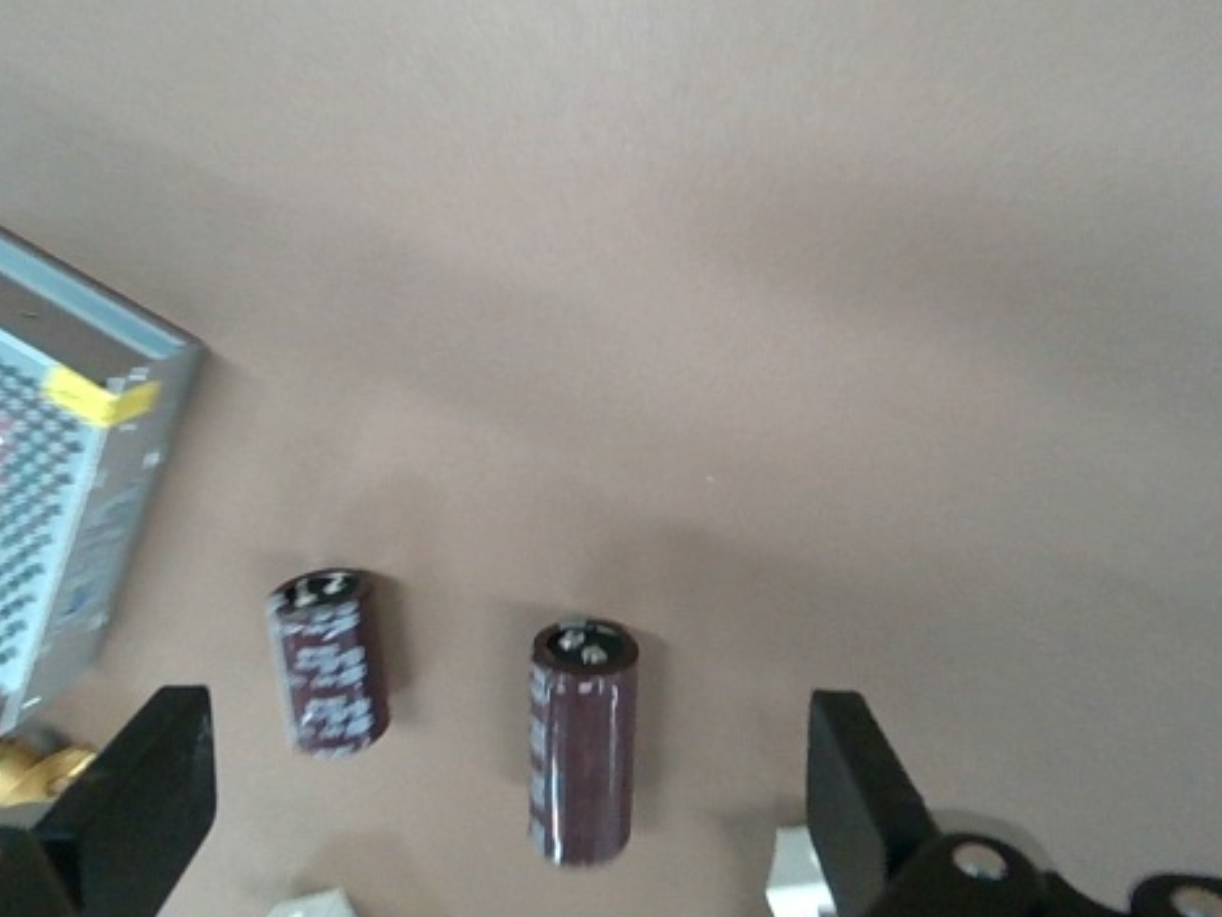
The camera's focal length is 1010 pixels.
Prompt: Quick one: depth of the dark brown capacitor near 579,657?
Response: It's 27 cm away.

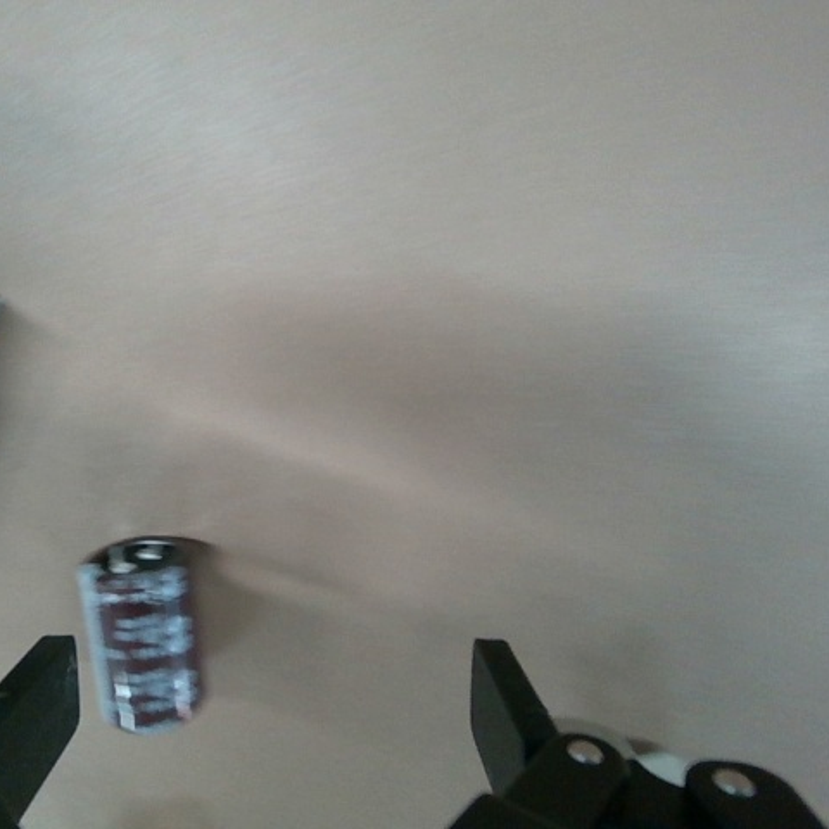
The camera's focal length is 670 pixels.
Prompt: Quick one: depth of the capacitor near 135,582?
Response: It's 17 cm away.

